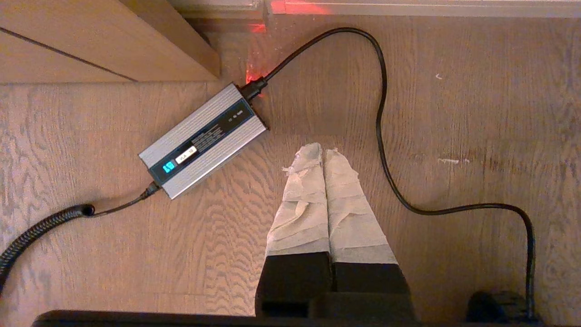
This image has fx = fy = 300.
real length of the grey power box - 21 cm.
the grey power box span across - 10 cm.
